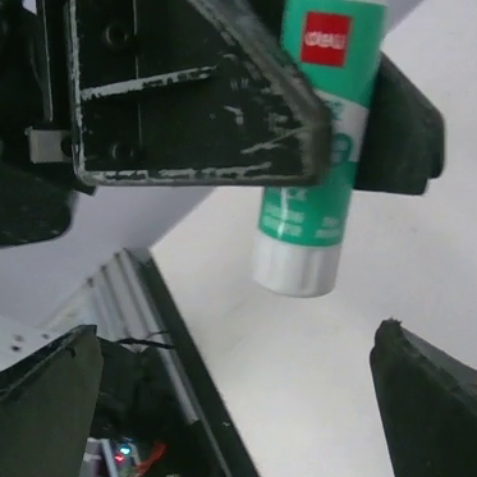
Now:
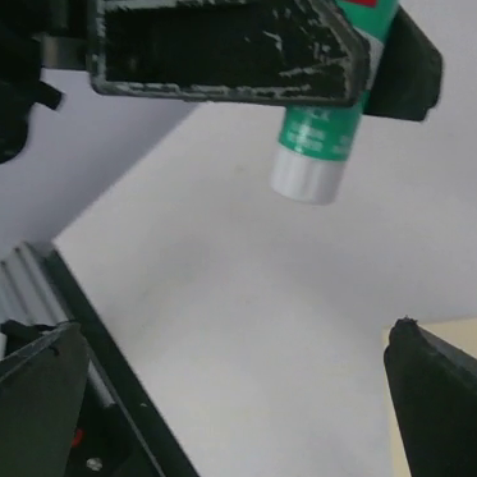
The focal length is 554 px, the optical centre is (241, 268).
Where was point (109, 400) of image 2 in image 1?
[193, 417]
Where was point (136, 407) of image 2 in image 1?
[218, 426]
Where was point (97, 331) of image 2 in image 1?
[185, 344]
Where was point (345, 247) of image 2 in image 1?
[446, 274]
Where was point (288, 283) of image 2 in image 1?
[380, 309]
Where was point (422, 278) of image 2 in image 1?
out of view
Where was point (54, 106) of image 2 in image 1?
moved
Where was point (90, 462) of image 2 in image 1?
out of view
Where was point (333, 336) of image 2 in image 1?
hidden
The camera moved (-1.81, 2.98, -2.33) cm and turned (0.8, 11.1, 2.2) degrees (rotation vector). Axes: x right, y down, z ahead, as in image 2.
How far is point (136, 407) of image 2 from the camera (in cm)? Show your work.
Same point in image 1: (218, 426)
Lens distortion: small
Without the rotation = (218, 426) rotated by (-0.8, -11.1, -2.2) degrees = (114, 442)
Parallax in y = 442 − 407 = 35 px
Pixels from centre = 442 − 268 = 174 px
Depth = (focal length × move down − pixels from centre × move ahead) / parallax = (554 × 2.98 − 174 × (-2.33)) / 35 = (1650.92 − (-405.42)) / 35 = 2056.34 / 35 = 58.8 cm
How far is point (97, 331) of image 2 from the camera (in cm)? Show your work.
Same point in image 1: (185, 344)
Lens distortion: small
Without the rotation = (185, 344) rotated by (-0.8, -11.1, -2.2) degrees = (76, 359)
Parallax in y = 359 − 331 = 28 px
Pixels from centre = 359 − 268 = 91 px
Depth = (focal length × move down − pixels from centre × move ahead) / parallax = (554 × 2.98 − 91 × (-2.33)) / 28 = (1650.92 − (-212.03)) / 28 = 1862.95 / 28 = 66.5 cm
